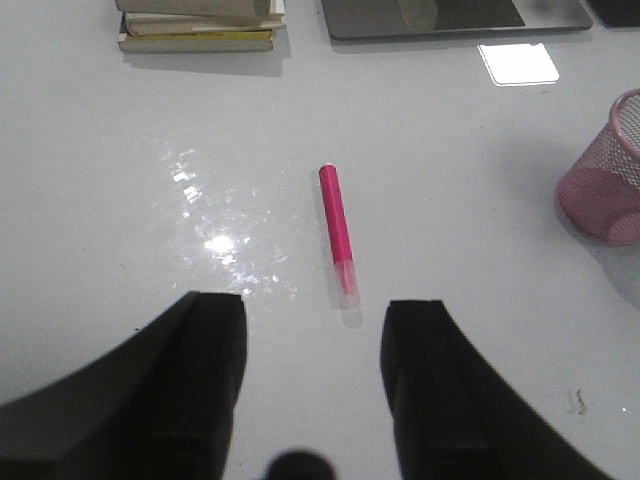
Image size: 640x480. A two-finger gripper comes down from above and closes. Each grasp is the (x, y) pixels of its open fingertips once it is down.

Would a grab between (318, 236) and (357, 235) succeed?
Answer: Yes

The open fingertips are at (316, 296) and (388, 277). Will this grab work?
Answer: No

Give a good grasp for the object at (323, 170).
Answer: [[314, 228], [358, 224]]

